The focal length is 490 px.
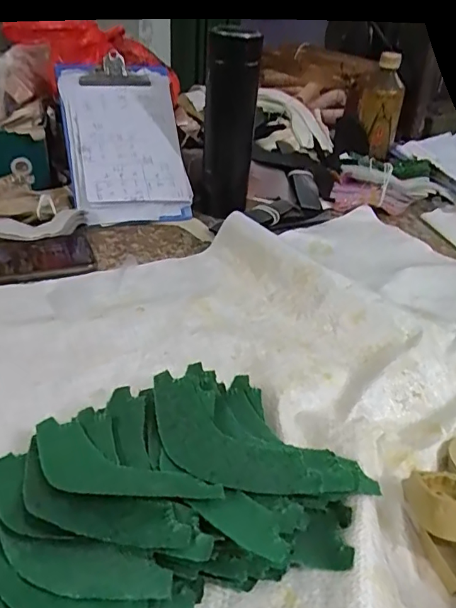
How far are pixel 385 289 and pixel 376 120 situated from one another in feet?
1.279

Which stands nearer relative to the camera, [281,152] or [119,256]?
[119,256]

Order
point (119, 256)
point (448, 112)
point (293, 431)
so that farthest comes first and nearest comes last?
point (448, 112) > point (119, 256) > point (293, 431)

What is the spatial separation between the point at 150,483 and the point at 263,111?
75.1 centimetres

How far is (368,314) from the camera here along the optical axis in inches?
18.26

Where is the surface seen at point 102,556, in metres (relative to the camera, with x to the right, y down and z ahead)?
(-0.067, 0.135, 0.258)

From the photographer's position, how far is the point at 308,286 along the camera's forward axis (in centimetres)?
49.9

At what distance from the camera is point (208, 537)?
0.249m

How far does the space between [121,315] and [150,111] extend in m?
0.349

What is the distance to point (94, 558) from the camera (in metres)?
0.258

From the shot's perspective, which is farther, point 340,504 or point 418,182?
point 418,182

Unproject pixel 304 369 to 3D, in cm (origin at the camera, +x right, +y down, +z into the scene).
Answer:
(6.7, 5.7, 42.4)

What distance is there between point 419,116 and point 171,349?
0.746m

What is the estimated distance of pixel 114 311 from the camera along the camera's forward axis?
46.8 cm

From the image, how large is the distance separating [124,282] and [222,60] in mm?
313

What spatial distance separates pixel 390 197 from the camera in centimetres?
70.9

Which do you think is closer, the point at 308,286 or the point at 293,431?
the point at 293,431

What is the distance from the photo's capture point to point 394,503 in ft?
1.073

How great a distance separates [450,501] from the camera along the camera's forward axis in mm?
290

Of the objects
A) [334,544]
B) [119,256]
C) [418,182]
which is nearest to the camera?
[334,544]

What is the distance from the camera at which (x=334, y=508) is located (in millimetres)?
299

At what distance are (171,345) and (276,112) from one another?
0.610 meters

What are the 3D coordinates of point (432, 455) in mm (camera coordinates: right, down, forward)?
(149, 110, 353)
